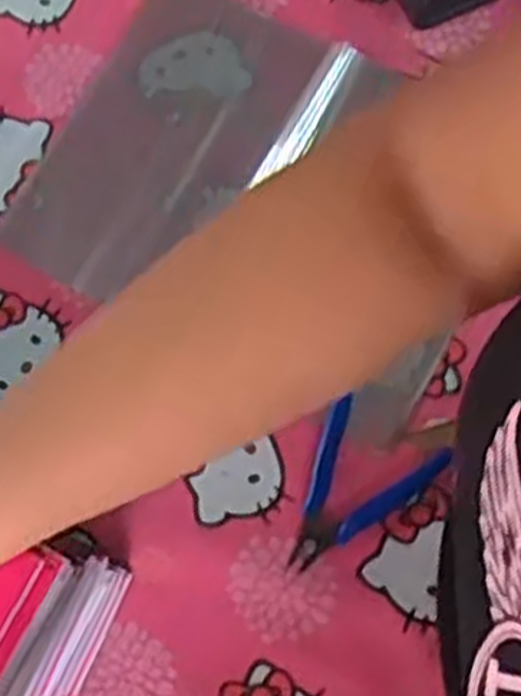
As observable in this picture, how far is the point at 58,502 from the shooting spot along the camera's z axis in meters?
0.381

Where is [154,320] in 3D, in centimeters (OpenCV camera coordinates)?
(-3.9, -1.0, 37.5)

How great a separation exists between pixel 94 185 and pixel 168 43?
12.6 centimetres

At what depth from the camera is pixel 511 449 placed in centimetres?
28.8

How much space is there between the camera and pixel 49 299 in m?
0.720

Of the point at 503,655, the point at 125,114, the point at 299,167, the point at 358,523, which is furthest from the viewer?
the point at 125,114

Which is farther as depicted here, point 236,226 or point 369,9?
point 369,9

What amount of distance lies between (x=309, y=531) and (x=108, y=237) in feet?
0.803

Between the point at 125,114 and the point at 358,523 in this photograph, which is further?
the point at 125,114

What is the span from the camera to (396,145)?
334 mm

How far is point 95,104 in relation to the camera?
0.748 metres

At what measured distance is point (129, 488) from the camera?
1.265ft

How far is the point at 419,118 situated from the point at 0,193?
48.2 centimetres

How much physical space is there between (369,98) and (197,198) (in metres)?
0.146

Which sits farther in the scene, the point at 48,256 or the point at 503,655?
the point at 48,256

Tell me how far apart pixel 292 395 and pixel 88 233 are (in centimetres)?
37.9

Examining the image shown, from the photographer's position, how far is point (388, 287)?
1.177 ft

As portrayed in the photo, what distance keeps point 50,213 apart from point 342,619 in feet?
1.101

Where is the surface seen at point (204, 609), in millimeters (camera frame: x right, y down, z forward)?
(-35, 164, 667)

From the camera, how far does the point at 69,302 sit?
719 mm

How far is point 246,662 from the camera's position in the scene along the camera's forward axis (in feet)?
2.153

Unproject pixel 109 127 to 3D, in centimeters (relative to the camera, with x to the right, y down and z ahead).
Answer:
(-11.1, -16.2, 74.6)

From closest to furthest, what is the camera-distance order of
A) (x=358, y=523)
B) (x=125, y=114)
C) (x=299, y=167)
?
(x=299, y=167) → (x=358, y=523) → (x=125, y=114)
